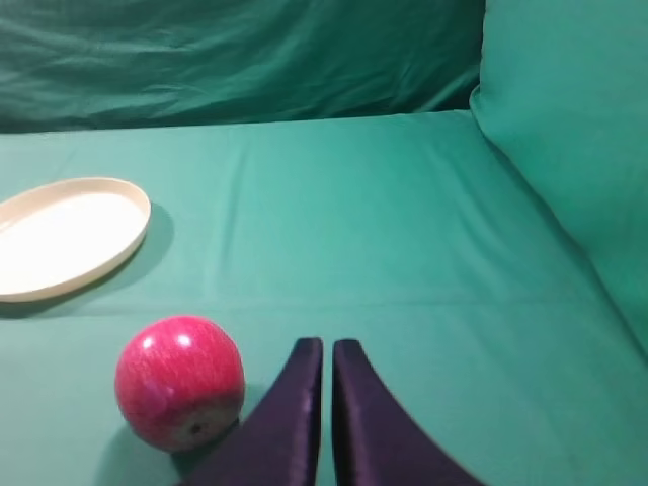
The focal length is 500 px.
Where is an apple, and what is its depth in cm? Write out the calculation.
Location: (178, 379)
Edge pixels: (152, 325), (209, 439)
Apparent span = sqrt((209 - 152)^2 + (439 - 325)^2) = 127 px
Actual span: about 7.9 cm
Depth = focal length * actual span / apparent span = 500 * 7.9 / 127 = 31.1 cm
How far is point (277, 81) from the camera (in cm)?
71.1
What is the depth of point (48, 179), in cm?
61.5
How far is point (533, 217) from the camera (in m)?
0.498
